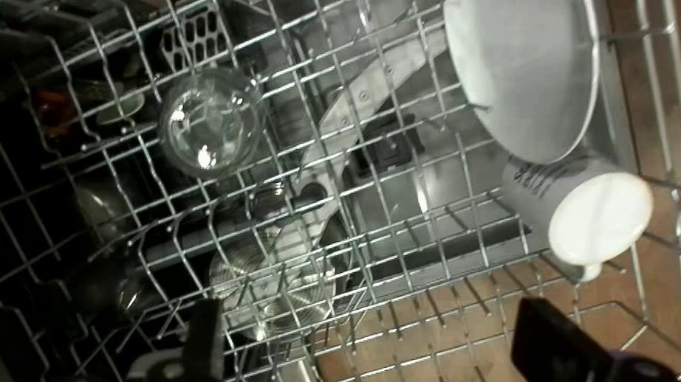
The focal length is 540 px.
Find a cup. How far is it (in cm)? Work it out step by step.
Position in the image: (577, 198)
Edge pixels: (504, 166), (637, 239)
Apparent size = sqrt((637 - 504)**2 + (239 - 166)**2) = 152 px
Actual size ~ 12.4 cm
Depth = focal length * actual size / apparent size = 540 * 12.4 / 152 = 44.1 cm
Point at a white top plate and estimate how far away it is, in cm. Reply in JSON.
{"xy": [521, 41], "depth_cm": 38.9}
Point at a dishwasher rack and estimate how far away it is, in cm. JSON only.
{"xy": [446, 262], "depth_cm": 57.5}
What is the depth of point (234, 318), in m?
0.623
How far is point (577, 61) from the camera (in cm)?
34.6
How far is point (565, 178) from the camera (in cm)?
43.6
